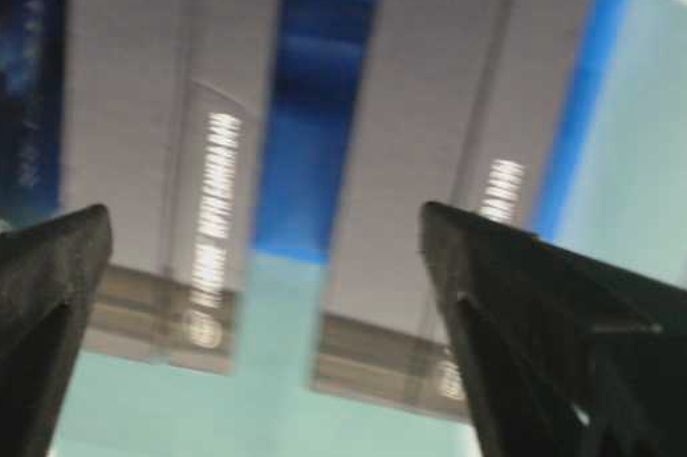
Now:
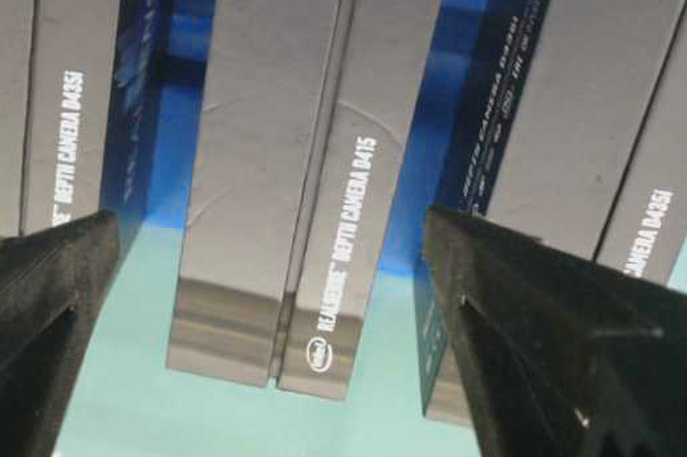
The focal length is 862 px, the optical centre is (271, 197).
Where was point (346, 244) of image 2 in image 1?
[217, 220]
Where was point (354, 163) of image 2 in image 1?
[211, 138]
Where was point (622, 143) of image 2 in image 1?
[463, 114]
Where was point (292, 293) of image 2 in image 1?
[167, 268]
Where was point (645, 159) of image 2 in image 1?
[486, 129]
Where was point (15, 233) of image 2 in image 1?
out of view
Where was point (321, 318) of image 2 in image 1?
[199, 293]
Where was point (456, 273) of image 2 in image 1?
on the gripper
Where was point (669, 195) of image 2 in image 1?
[511, 165]
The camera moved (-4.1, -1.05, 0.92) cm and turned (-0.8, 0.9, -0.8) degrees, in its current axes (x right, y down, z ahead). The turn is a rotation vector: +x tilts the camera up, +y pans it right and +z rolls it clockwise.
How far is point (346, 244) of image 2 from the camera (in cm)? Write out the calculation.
Match in image 1: (217, 220)
Lens distortion: small
Without the rotation = (217, 220) rotated by (0.8, -0.9, 0.8) degrees = (203, 207)
Parallax in x = 203 - 346 = -143 px
Pixels from centre = 203 - 271 = -68 px
Depth = (focal length × move right - pixels from centre × move ahead) / parallax = (862 × (-4.1) - (-68) × 0.92) / (-143) = (-3534.2 - (-62.56)) / (-143) = -3471.64 / (-143) = 24.3 cm
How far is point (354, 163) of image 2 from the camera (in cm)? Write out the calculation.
Match in image 1: (211, 138)
Lens distortion: small
Without the rotation = (211, 138) rotated by (0.8, -0.9, 0.8) degrees = (198, 125)
Parallax in x = 198 - 354 = -156 px
Pixels from centre = 198 - 271 = -73 px
Depth = (focal length × move right - pixels from centre × move ahead) / parallax = (862 × (-4.1) - (-73) × 0.92) / (-156) = (-3534.2 - (-67.16)) / (-156) = -3467.04 / (-156) = 22.2 cm
